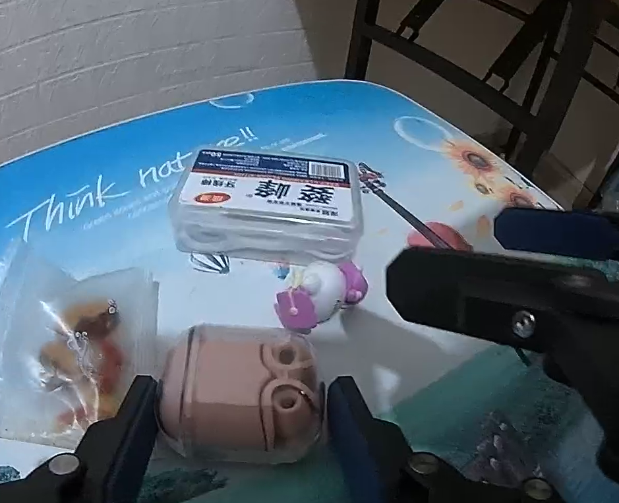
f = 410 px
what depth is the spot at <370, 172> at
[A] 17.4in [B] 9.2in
[B] 9.2in
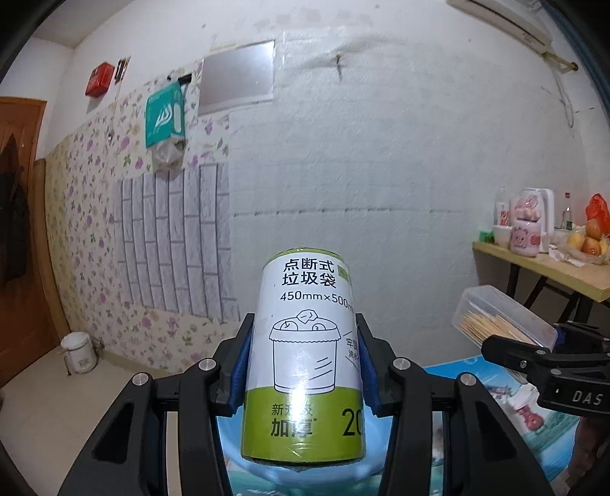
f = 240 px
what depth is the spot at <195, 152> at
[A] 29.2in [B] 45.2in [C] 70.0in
[A] 29.2in
